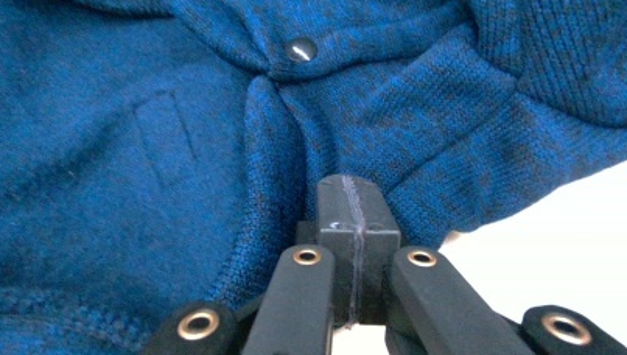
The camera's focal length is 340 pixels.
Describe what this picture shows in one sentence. A dark robotic gripper with brass-coloured fittings reaches over a blue knitted garment with a metal snap, lying on a white surface.
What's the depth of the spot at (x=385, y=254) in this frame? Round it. about 0.08 m
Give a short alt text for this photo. Gripper at a blue knitted garment
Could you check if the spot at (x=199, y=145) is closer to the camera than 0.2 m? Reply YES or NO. YES
